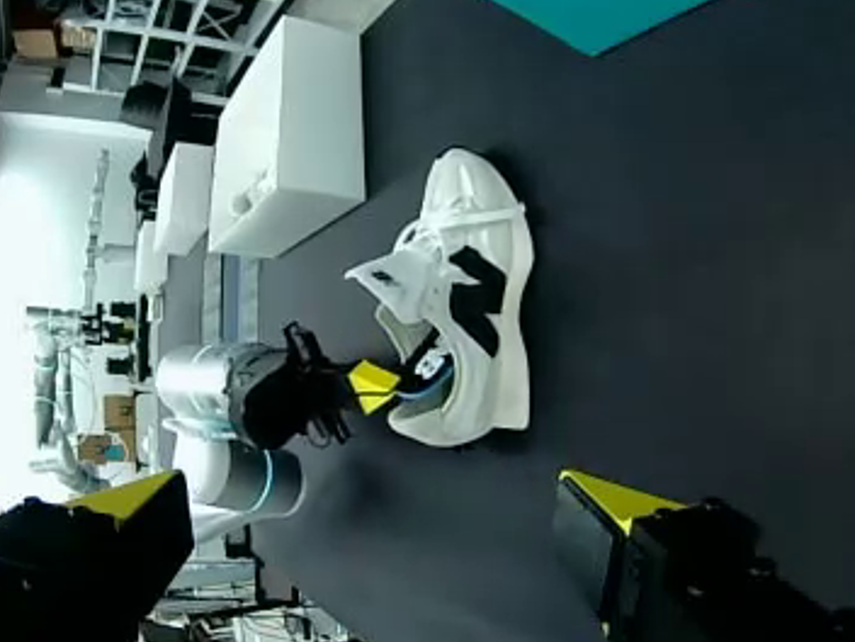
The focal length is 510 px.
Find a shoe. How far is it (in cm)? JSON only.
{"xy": [453, 273], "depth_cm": 44.4}
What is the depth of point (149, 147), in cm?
428.1
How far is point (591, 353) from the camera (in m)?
0.396
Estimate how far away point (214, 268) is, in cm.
153.5
